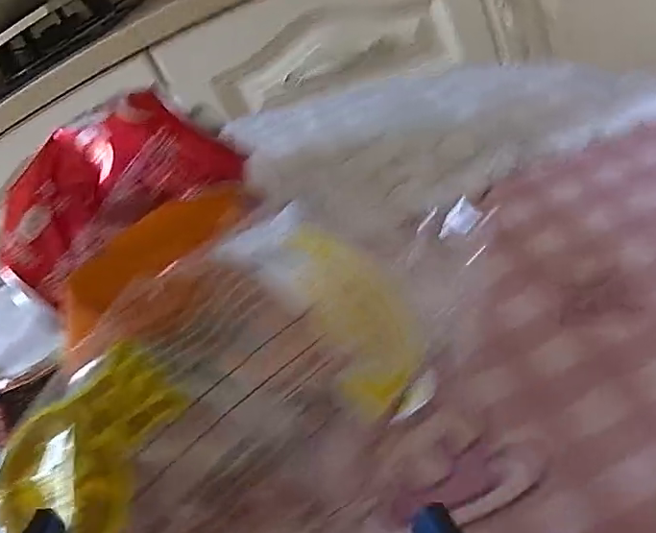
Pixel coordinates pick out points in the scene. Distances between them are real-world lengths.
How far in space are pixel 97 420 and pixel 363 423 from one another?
0.075m

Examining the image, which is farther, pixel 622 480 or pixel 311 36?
pixel 311 36

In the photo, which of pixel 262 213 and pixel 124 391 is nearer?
pixel 124 391

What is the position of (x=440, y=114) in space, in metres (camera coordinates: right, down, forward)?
(0.063, -0.085, 0.319)

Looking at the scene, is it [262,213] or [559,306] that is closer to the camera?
[559,306]

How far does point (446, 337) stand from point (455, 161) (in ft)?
0.365

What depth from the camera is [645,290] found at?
0.175 m

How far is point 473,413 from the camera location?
0.165m

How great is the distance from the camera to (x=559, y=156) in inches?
9.83

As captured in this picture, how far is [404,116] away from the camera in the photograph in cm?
33.2

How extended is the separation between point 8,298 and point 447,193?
28.8cm

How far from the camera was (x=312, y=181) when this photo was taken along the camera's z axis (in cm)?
30.9

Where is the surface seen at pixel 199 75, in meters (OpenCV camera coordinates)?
(-0.149, -0.238, 0.692)

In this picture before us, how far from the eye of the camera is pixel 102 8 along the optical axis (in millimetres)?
896

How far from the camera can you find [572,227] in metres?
0.212

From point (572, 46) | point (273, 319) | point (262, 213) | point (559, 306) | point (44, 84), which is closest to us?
point (273, 319)

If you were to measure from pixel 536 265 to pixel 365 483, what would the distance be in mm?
99

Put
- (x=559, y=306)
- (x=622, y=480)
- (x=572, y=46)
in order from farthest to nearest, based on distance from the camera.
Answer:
(x=572, y=46)
(x=559, y=306)
(x=622, y=480)

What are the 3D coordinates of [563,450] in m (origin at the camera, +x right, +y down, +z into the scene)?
(0.064, 0.046, 0.144)

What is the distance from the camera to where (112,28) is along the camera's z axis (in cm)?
74.9

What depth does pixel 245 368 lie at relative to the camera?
15.3 centimetres

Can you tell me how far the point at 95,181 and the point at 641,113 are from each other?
249 millimetres

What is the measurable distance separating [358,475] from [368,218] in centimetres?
12.9
